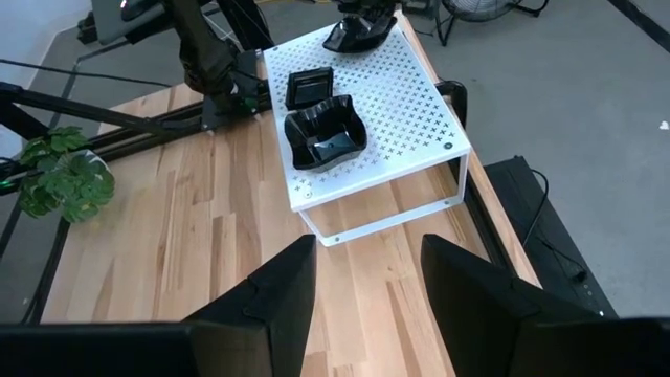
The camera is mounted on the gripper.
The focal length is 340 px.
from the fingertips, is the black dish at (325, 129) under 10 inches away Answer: No.
